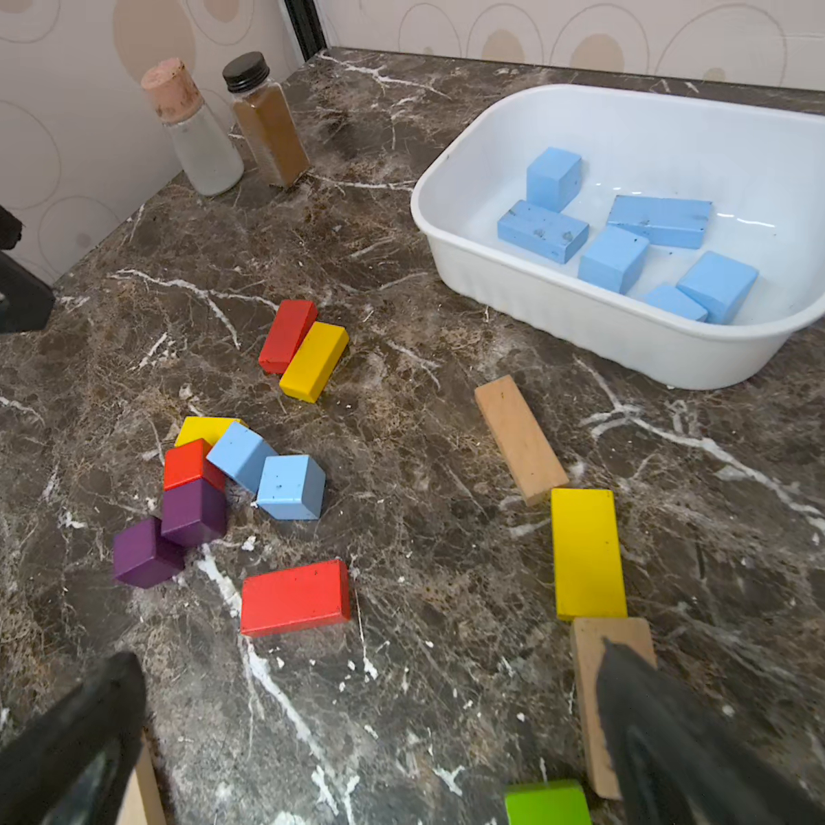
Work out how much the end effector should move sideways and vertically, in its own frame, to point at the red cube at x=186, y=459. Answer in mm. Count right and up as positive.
[-126, -80]
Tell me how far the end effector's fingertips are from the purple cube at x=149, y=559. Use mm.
232
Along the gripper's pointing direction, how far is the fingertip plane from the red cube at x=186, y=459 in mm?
202
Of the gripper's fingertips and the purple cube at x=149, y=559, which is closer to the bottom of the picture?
The gripper's fingertips.
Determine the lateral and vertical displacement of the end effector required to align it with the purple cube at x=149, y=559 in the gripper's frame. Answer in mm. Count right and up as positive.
[-136, -114]
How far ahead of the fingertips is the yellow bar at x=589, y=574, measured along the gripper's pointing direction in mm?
105
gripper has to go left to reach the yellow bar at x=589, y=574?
No.
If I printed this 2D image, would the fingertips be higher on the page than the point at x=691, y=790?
Yes.
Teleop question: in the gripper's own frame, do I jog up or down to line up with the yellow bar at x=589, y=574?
down
